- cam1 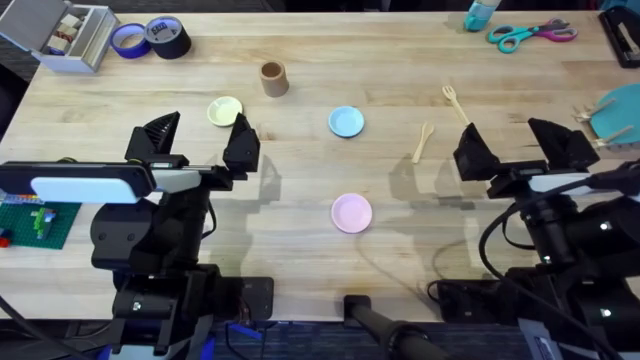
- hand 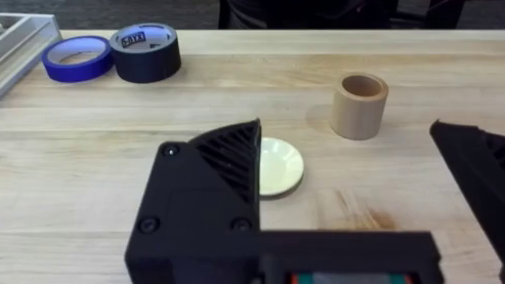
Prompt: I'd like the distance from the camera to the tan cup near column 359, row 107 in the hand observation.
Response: about 40.3 centimetres

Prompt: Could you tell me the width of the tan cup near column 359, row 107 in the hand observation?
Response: about 5.6 centimetres

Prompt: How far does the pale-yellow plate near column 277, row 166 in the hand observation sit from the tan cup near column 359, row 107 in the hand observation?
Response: about 10.9 centimetres

